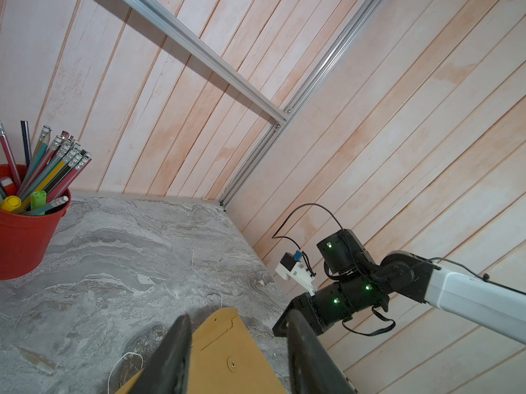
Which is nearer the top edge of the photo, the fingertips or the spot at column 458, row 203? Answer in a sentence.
The spot at column 458, row 203 is closer to the top edge than the fingertips.
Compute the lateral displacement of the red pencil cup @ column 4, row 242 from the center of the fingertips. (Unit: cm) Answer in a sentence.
To line the gripper up with the red pencil cup @ column 4, row 242, it needs to move 28.3 cm to the left.
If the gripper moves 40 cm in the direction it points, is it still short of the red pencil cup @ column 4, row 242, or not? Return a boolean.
False
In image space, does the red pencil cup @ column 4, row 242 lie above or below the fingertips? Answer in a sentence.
The red pencil cup @ column 4, row 242 appears above the fingertips in the camera image.
